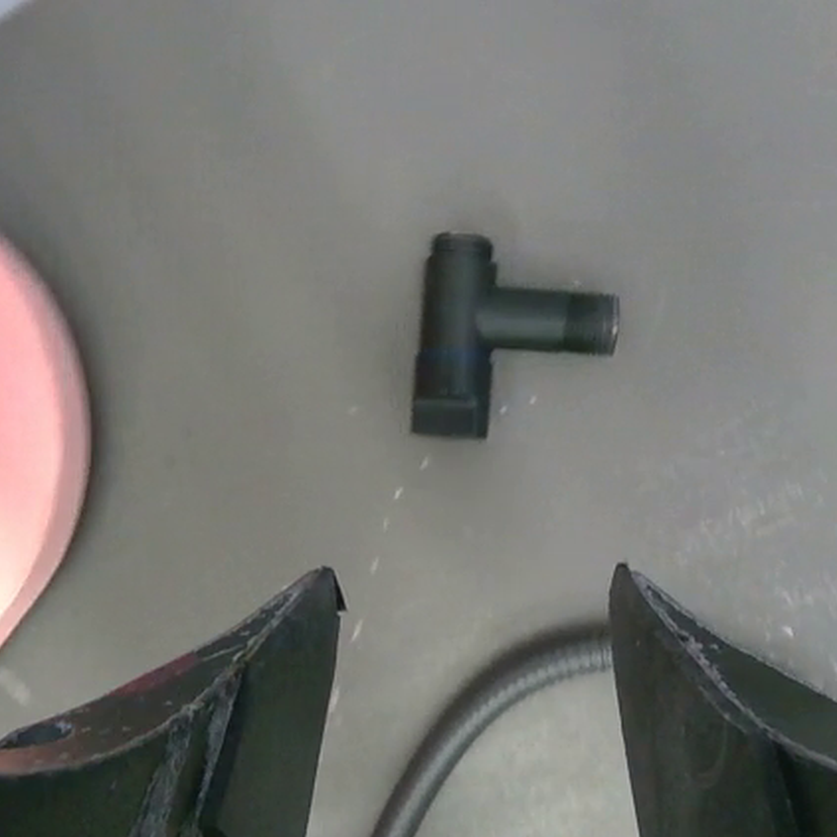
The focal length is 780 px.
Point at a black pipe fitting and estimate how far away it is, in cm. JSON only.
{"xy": [475, 317], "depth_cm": 23.9}
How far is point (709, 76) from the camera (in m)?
0.252
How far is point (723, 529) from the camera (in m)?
0.259
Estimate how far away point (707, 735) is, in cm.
8.7
